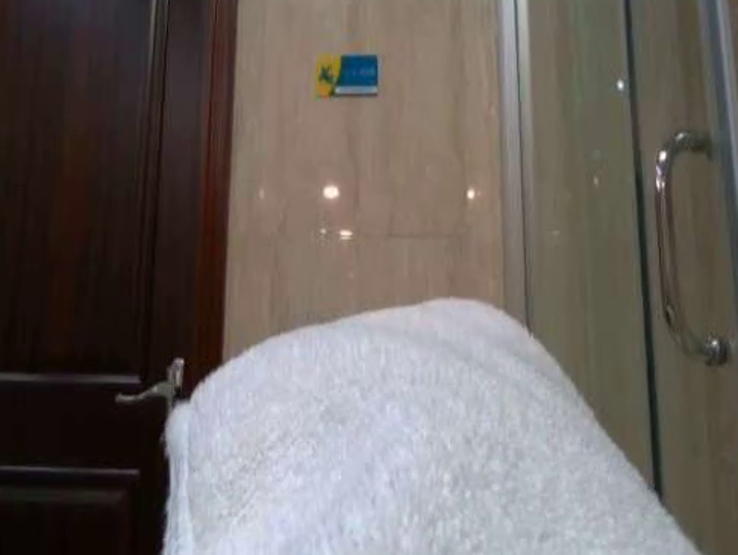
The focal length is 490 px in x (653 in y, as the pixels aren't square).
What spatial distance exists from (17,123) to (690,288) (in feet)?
3.972

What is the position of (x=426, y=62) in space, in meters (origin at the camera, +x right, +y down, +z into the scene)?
(0.107, -0.302, 0.928)

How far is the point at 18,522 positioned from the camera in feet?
2.980

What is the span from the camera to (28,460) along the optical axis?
3.027ft

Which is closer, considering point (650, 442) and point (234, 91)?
point (650, 442)

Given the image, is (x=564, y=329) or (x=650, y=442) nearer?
(x=650, y=442)

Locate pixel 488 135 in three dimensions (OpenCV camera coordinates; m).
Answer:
(0.217, -0.194, 0.906)

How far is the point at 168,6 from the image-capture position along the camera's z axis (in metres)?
1.049

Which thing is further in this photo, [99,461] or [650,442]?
[99,461]

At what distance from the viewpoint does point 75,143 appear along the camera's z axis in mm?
1011

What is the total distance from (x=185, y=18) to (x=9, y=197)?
466 millimetres

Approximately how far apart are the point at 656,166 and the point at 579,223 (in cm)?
40.0

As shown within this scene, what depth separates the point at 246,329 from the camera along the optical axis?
2.827 feet

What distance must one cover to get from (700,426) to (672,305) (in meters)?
0.080

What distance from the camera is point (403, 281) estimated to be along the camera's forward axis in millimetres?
868

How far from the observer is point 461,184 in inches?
35.15

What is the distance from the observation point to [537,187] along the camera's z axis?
0.859m
